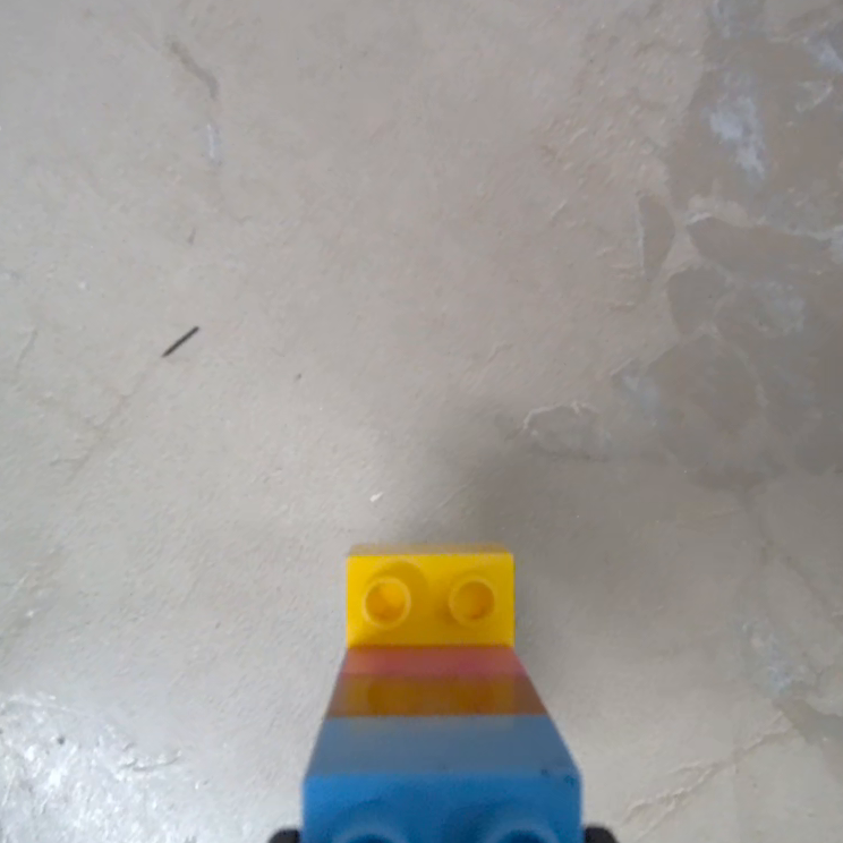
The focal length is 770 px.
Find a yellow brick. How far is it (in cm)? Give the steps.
Pixel: (425, 595)
Endpoints: (347, 595), (512, 595)
Size in pixels = 512 - 347 = 165 px
Real size: about 3.1 cm
Depth = focal length * real size / size in pixels = 770 * 3.1 / 165 = 14.5 cm
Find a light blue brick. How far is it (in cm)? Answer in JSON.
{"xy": [440, 803], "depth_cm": 8.8}
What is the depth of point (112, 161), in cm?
20.1
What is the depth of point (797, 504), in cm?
20.9
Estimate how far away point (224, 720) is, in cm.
20.1
